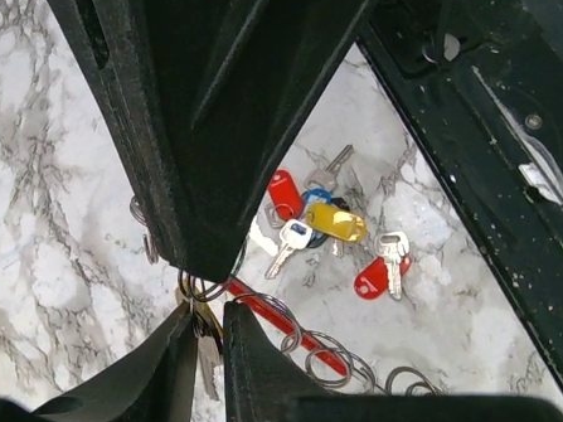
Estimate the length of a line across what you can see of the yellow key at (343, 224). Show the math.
Actual size ≈ 5.0 cm
Edge pixels: (305, 210), (365, 233)
Apparent size = √((365 - 305)² + (233 - 210)²) = 64 px
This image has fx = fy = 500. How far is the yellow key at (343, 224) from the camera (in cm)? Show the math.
Depth = focal length · actual size / apparent size = 500 · 5.0 / 64 = 39.1 cm
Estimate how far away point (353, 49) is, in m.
0.440
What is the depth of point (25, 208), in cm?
47.5
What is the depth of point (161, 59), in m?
0.094
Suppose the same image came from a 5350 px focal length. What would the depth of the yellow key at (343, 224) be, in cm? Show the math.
Depth = focal length · actual size / apparent size = 5350 · 5.0 / 64 = 418.0 cm
